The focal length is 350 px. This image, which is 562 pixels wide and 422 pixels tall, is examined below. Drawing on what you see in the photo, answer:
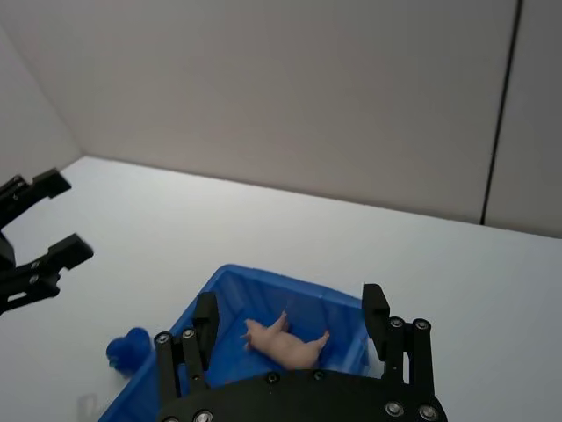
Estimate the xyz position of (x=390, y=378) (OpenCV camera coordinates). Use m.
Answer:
(0.041, 0.062, 0.127)

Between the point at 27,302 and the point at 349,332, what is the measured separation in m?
0.266

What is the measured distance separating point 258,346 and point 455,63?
35.3cm

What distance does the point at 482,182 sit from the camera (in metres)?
0.416

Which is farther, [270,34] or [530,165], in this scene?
[270,34]

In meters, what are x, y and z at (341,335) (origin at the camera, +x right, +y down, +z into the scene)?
(0.063, 0.126, 0.351)

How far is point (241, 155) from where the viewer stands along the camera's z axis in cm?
62.2

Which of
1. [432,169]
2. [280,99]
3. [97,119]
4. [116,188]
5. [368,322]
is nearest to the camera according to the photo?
[368,322]

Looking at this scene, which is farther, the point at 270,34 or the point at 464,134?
the point at 270,34

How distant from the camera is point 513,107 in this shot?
1.145 ft

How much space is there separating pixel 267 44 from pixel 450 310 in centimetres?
39.1

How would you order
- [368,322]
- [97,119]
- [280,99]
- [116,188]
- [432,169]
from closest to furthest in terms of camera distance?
[368,322] < [432,169] < [280,99] < [116,188] < [97,119]

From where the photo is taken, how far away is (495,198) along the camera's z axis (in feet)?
1.378

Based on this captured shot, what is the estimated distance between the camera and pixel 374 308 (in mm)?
154

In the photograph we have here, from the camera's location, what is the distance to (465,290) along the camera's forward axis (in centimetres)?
37.7

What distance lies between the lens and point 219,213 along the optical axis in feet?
1.959

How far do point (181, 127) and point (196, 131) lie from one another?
0.036 m

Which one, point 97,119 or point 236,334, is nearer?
point 236,334

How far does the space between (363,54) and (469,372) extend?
0.346m

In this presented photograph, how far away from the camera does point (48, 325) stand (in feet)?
1.595

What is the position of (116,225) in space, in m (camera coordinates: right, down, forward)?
(-0.300, 0.026, 0.636)

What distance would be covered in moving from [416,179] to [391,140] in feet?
0.214

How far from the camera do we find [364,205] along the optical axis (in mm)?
523
